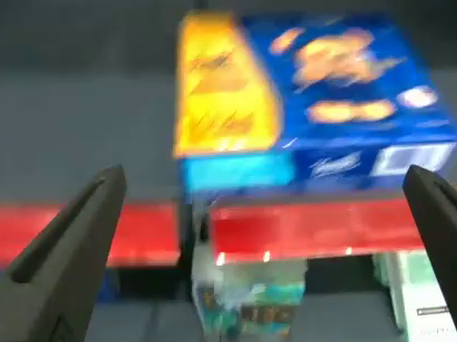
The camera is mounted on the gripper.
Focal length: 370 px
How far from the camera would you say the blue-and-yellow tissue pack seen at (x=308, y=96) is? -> Roughly 213 mm.
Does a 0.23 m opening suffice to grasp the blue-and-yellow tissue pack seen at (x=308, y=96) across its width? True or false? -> True.
